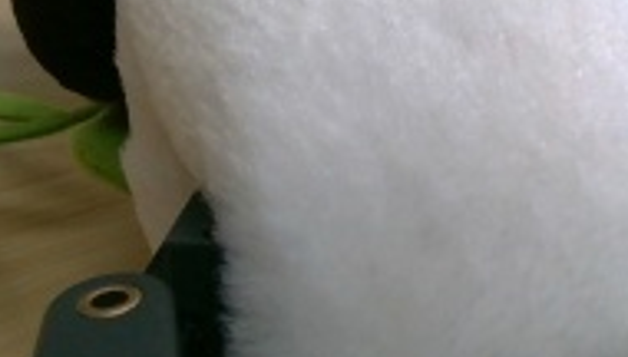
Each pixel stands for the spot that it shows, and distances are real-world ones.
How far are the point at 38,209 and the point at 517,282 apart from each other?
162mm

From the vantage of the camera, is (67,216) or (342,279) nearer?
(342,279)

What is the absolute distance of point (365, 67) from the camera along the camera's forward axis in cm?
7.7

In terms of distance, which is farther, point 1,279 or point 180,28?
point 1,279

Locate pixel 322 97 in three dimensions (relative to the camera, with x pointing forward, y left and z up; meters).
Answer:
(0.077, -0.001, 0.009)

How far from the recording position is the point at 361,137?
0.08 meters

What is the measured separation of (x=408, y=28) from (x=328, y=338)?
34mm

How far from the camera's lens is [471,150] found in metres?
0.07

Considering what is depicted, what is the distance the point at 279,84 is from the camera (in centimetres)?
7.8

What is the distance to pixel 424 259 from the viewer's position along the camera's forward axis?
0.07 m

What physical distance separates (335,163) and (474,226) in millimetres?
16

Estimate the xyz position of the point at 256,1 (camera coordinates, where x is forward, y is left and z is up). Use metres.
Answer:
(0.080, 0.006, 0.019)

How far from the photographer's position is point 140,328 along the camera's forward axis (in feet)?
0.23

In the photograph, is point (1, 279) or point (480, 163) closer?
point (480, 163)

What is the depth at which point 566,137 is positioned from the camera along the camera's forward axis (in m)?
0.07

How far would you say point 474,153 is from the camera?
73 mm

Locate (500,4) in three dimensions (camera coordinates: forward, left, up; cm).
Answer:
(7.5, -2.0, 1.9)

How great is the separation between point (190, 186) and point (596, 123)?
49mm

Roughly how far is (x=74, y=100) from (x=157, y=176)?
5.54 inches

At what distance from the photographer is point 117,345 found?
6.7 cm

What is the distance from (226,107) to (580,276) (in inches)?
1.62
